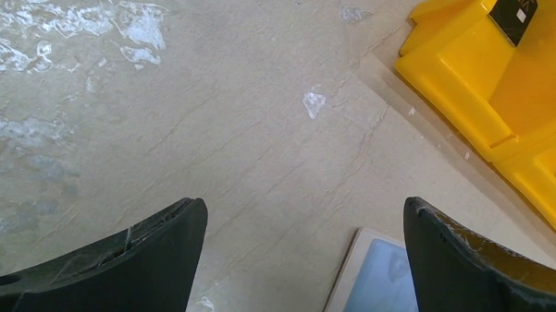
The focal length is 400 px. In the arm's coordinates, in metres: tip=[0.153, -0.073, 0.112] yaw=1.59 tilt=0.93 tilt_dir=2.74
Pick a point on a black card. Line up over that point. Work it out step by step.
Black card: at (512, 14)
Spot straight below the gripper: (226, 180)
Gap right in the picture ≈ 0.251 m
Gap up in the picture ≈ 0.136 m
Picture right, in the arm's axes = (cos(yaw), sin(yaw)) = (cos(1.59), sin(1.59)) = (-0.019, 1.000)
Picture up, in the arm's axes = (-sin(yaw), cos(yaw)) = (-1.000, -0.019)
Move = gap right * picture right + gap up * picture up = 0.251 * (-0.019, 1.000) + 0.136 * (-1.000, -0.019) = (-0.141, 0.248) m
New position = tip + move = (0.153, -0.073) + (-0.141, 0.248) = (0.012, 0.175) m
Length of the move = sqrt((-0.141)^2 + 0.248^2) = 0.285 m
Lined up before the move (within 0.02 m)? 0.285 >= 0.02, so no
